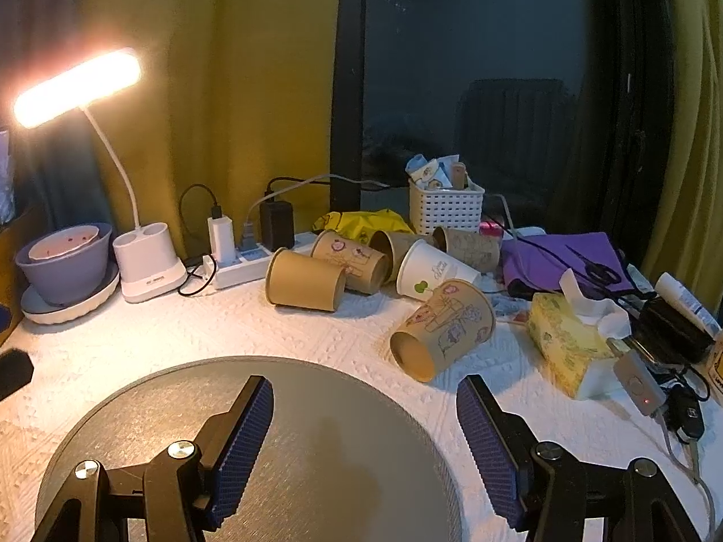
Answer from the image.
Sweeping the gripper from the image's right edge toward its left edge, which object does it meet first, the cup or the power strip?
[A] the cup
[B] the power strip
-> [A] the cup
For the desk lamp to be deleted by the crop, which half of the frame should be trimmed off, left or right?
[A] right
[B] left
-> [B] left
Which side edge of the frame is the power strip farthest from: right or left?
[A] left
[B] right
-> [B] right
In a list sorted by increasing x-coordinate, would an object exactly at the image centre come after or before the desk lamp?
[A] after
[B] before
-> [A] after
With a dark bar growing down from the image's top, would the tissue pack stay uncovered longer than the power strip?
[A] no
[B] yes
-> [B] yes
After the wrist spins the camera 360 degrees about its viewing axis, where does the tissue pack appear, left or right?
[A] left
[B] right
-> [B] right
